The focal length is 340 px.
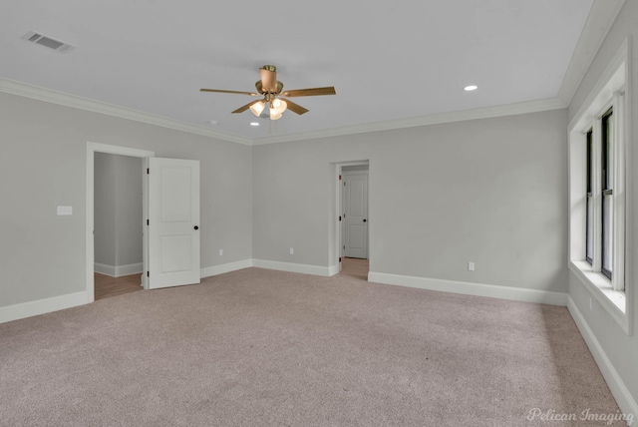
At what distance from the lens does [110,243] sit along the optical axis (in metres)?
6.27

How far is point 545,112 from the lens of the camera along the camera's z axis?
4375 millimetres

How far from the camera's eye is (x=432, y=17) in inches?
96.3

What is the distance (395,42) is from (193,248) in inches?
169

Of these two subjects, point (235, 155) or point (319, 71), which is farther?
point (235, 155)

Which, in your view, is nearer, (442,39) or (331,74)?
(442,39)

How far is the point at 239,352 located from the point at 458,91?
12.0 feet

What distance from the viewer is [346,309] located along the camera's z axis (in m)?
4.20

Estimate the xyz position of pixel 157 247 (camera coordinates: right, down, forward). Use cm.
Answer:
(-246, 52, 518)

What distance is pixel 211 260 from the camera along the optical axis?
20.2 feet

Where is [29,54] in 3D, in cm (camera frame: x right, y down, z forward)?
(-257, -141, 303)

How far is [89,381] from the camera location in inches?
97.8

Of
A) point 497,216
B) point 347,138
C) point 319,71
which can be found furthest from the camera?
point 347,138

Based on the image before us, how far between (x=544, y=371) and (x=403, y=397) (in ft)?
4.02

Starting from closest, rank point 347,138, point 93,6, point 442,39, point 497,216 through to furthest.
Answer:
point 93,6 → point 442,39 → point 497,216 → point 347,138

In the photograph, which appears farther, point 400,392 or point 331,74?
point 331,74

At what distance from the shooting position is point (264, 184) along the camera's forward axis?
682cm

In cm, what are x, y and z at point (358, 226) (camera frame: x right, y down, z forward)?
(97, 33, 845)

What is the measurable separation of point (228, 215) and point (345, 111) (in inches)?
120

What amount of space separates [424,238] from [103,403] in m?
4.33

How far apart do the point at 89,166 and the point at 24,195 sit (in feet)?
2.57

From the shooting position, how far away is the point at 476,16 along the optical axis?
2438 millimetres

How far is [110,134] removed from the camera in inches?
184
